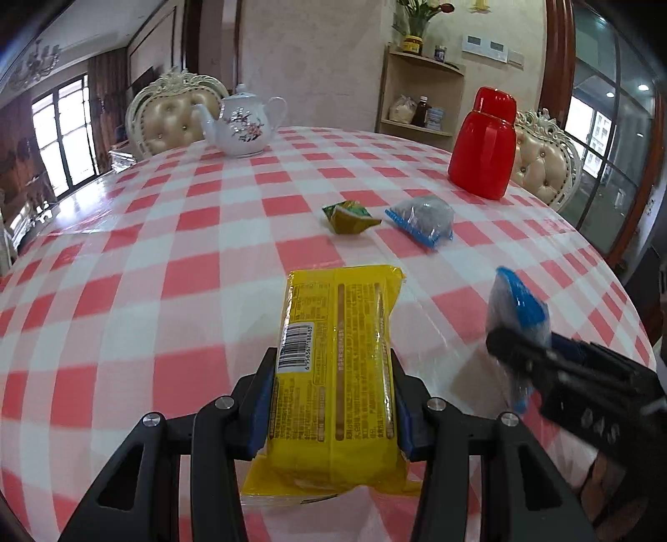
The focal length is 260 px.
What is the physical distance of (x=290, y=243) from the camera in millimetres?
250

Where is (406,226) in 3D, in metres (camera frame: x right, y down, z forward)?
(0.086, -0.069, 0.274)

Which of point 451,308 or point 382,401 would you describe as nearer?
point 382,401

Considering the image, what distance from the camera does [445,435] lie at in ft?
0.199

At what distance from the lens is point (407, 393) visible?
0.081m

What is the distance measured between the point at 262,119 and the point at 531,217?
59.2 centimetres

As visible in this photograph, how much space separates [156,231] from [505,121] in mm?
596

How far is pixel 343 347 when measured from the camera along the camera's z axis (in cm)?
9.9

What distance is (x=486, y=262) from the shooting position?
25.8 centimetres

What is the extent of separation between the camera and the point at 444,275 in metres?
0.232

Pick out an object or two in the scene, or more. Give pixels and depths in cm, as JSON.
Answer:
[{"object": "white floral teapot", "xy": [244, 124], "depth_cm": 41.5}, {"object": "checked tablecloth", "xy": [187, 249], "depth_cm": 23.2}, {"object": "yellow snack pack", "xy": [333, 375], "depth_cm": 9.1}, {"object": "red thermos jug", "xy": [483, 141], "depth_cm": 34.0}]

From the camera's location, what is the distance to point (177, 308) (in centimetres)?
17.8

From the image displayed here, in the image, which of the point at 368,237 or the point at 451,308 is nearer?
the point at 451,308

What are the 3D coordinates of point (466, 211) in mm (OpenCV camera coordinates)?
(216, -122, 355)

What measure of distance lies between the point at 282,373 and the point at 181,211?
30.0 centimetres

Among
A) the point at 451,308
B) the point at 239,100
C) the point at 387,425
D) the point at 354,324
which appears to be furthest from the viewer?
the point at 239,100

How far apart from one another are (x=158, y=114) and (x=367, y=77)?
3.039 feet

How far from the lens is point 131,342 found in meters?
0.149
